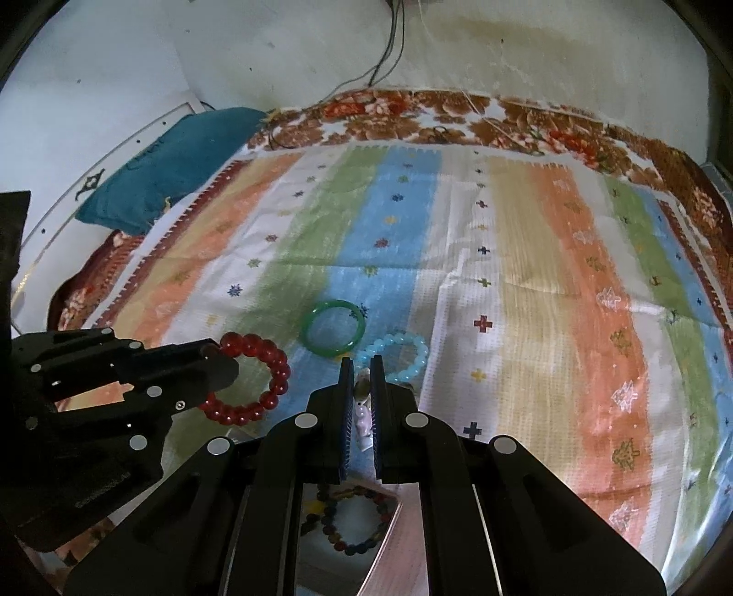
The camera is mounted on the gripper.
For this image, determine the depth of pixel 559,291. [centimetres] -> It's about 28.9 centimetres away.
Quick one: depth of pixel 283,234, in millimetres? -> I'd say 441 millimetres.
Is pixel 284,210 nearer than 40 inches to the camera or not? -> yep
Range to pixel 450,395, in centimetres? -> It's about 24.4 centimetres away.
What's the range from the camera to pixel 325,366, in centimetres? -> The depth is 28.8 centimetres.
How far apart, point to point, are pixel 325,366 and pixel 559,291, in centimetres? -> It comes to 29.1 centimetres.
